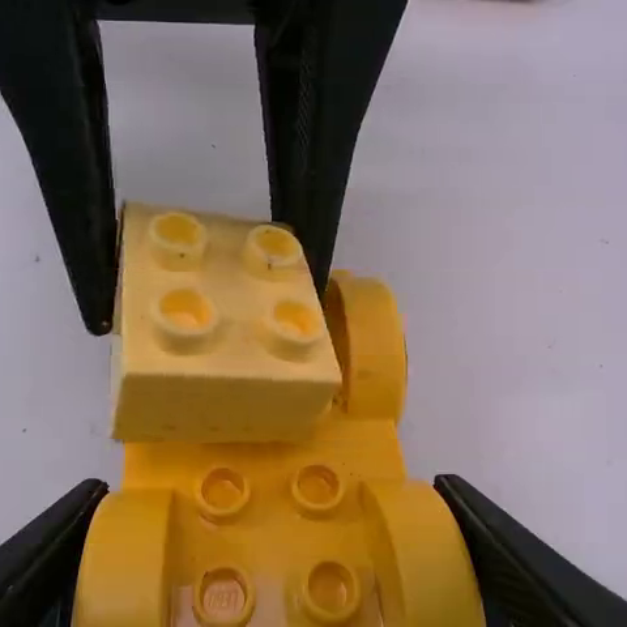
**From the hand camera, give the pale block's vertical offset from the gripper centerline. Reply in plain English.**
In the end effector frame, the vertical misalignment between the approach axis and the pale block is 0.038 metres up.

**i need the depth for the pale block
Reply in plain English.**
The camera's distance to the pale block comes out to 0.077 metres.

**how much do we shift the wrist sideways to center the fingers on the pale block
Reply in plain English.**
With respect to the gripper tips, the lateral displacement of the pale block is 0.008 metres left.

